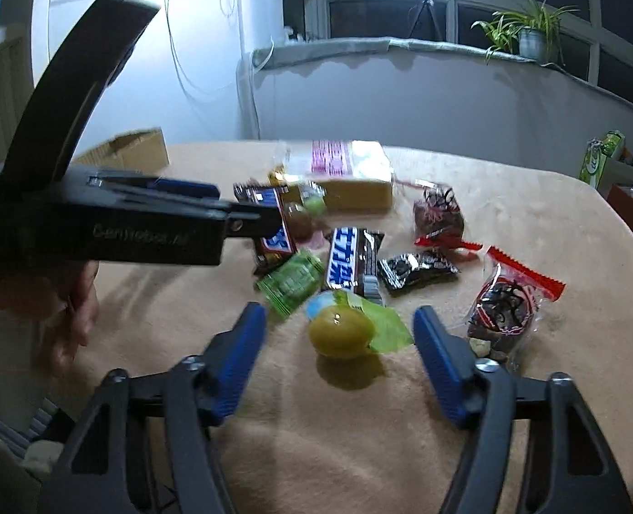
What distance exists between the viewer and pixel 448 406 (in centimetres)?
7.1

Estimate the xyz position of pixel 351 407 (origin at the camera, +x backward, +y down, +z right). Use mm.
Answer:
(-114, 69, 15)

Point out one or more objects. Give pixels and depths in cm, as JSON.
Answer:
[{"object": "yellow-green jelly cup", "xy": [340, 330], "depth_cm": 12.0}]

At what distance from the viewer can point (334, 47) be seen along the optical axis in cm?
61.2

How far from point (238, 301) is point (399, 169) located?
9.45 inches

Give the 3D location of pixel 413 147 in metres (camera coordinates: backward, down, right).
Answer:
(-0.722, -0.312, 0.274)

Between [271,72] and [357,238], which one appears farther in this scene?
[271,72]

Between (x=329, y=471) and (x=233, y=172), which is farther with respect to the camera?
(x=233, y=172)

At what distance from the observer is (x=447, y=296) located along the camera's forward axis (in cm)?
15.9

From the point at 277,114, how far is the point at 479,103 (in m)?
0.61

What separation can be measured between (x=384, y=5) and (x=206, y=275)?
1571 mm

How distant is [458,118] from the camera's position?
0.63 m

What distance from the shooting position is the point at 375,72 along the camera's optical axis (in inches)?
24.70

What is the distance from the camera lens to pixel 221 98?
68.8 cm

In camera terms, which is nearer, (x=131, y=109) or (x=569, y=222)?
(x=569, y=222)

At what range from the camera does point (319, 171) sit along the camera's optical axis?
23.6 cm

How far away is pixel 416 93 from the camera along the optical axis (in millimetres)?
626

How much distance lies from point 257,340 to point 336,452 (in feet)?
0.20
